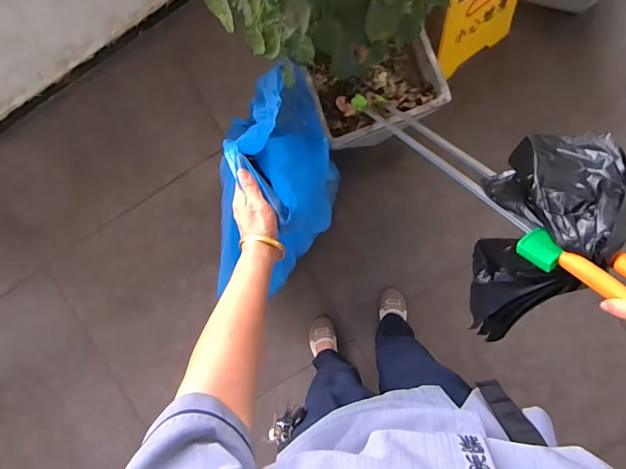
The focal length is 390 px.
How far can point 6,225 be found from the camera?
1.33 meters

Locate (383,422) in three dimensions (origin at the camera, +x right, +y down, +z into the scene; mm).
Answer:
(77, 204, 409)

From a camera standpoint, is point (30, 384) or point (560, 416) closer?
point (560, 416)

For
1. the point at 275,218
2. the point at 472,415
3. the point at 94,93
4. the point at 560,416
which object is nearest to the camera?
the point at 472,415

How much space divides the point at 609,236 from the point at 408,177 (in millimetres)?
786

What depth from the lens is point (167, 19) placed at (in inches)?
49.62

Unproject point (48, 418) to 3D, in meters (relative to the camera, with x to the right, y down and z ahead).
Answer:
(-0.885, 0.622, 1.324)

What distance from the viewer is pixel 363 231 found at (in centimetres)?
123.7

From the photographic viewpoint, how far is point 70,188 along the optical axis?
1345 mm

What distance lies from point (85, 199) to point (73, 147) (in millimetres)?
169

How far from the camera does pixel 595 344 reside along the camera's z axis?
1.18m

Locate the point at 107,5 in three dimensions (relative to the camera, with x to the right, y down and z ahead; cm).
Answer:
(-60.2, -67.0, 122.0)

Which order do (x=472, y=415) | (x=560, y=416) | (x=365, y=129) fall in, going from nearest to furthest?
(x=472, y=415), (x=365, y=129), (x=560, y=416)

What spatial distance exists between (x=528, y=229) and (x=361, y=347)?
840 millimetres

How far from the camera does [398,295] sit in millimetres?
1231

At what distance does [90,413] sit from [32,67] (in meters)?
1.12

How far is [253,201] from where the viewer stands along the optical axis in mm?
501

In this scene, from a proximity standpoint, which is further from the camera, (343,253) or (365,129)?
(343,253)

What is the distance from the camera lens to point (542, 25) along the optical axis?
1207mm

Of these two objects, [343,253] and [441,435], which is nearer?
[441,435]

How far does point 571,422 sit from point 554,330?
0.943 ft

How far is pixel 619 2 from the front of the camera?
1174 millimetres

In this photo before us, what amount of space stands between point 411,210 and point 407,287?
0.25 meters
